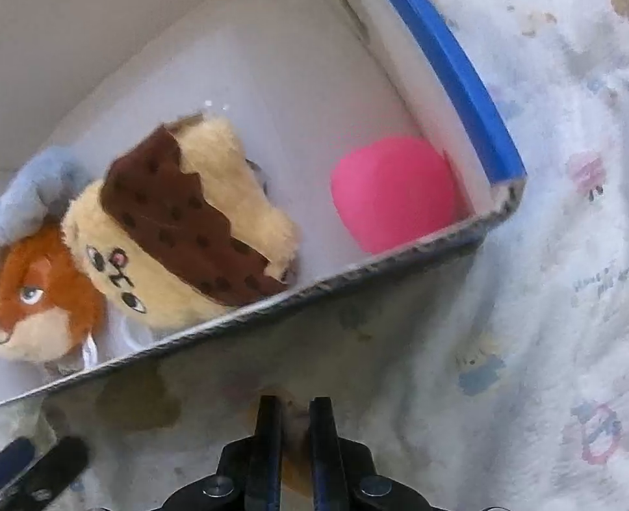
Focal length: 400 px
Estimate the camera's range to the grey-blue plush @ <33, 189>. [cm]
Roughly 20.0 cm.
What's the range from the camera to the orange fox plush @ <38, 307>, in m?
I'd say 0.205 m.
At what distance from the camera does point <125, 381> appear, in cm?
Roughly 21.8 cm.
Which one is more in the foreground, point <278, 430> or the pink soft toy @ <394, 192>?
Point <278, 430>.
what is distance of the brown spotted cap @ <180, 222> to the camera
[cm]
15.1 cm or so.
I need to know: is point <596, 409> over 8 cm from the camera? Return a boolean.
True
